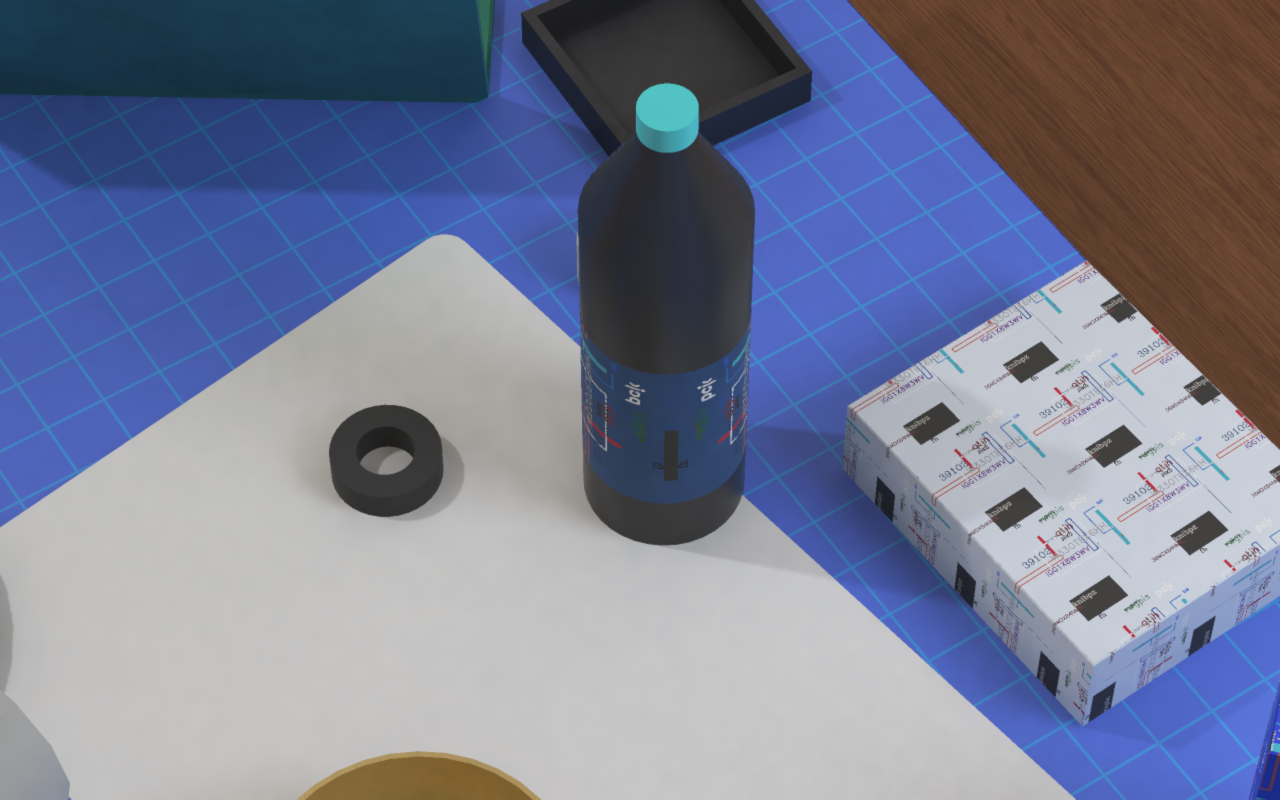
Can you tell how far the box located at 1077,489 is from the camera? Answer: 1.99 metres
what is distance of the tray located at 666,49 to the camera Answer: 2.24 metres
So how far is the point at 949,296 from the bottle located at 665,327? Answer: 0.31 metres
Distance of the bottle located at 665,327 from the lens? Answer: 1.88 metres
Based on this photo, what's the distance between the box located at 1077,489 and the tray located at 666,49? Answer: 0.42 metres
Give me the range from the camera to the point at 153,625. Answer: 2.01 metres
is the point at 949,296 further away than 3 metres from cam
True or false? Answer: false
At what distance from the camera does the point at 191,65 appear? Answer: 2.18 metres
